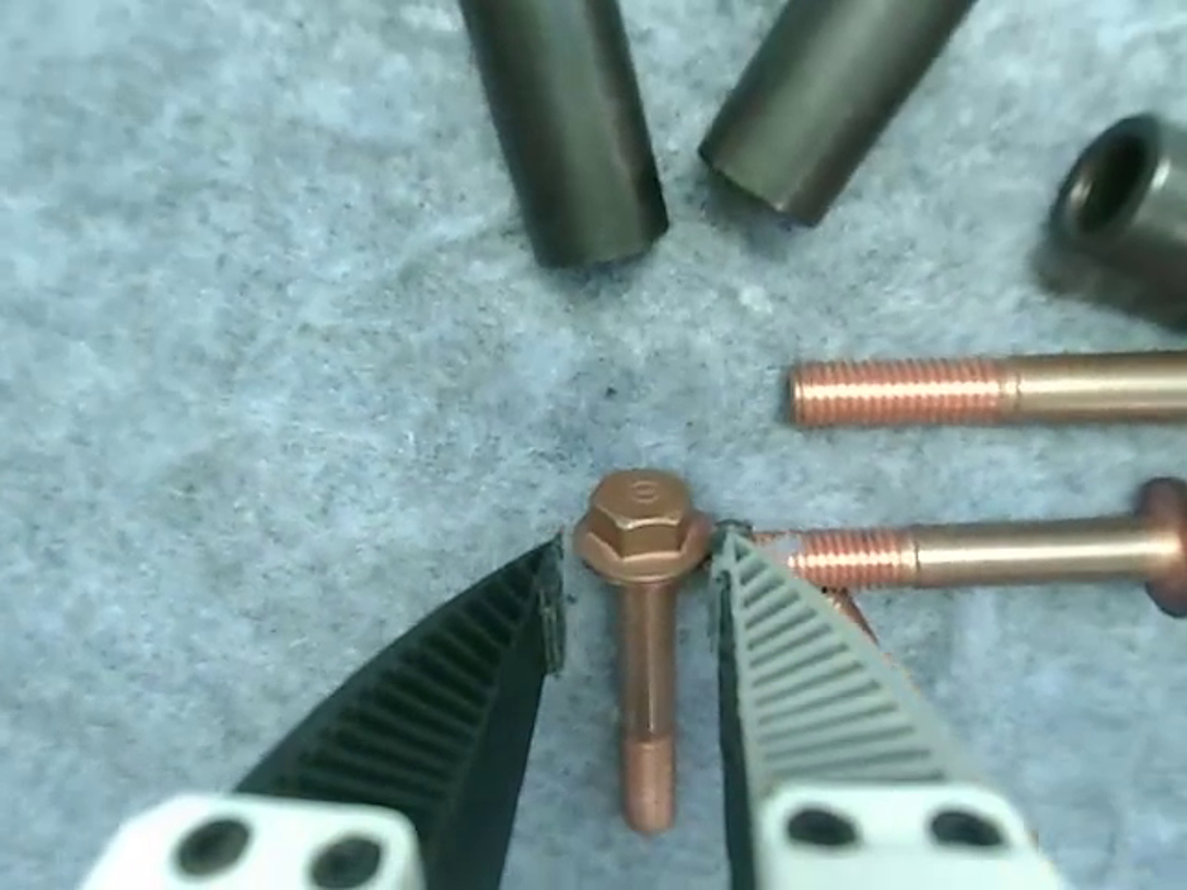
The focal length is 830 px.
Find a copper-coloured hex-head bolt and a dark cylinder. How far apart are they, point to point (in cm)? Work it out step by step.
Copper-coloured hex-head bolt: at (640, 536), depth ~ 11.8 cm
Dark cylinder: at (553, 56), depth ~ 9.4 cm
Offset across the image ~ 5.8 cm
Depth offset = 11.8 - 9.4 = 2.4 cm
Distance = sqrt(offset across the image**2 + depth offset**2) = sqrt(5.8**2 + 2.4**2) = 6.3 cm
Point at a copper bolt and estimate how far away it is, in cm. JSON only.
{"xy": [1123, 384], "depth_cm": 11.4}
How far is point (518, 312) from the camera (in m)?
0.121
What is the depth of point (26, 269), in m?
0.120
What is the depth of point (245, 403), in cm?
12.7
